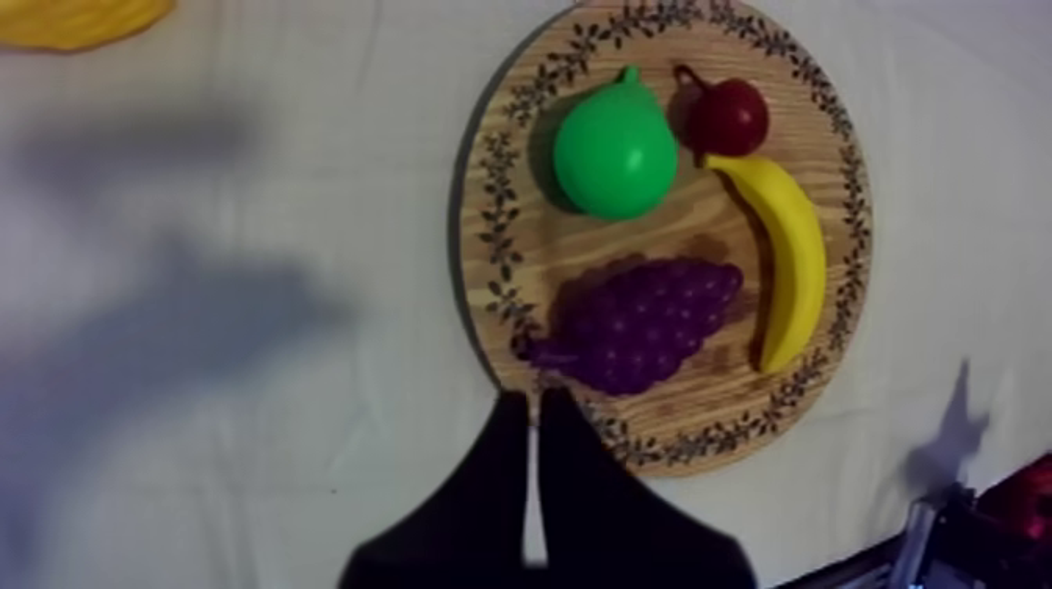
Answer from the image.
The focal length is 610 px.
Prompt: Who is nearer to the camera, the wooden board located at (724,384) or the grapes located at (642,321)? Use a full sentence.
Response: From the camera's viewpoint, the closer of the wooden board located at (724,384) and the grapes located at (642,321) is the grapes.

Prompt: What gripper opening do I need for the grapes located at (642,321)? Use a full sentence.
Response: The grapes located at (642,321) measures 6.8 cm across.

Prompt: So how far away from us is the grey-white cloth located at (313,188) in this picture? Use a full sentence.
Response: In this image, the depth of the grey-white cloth located at (313,188) is roughly 31.7 cm.

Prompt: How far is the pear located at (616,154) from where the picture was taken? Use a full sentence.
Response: The pear located at (616,154) has a depth from the camera of 31.3 cm.

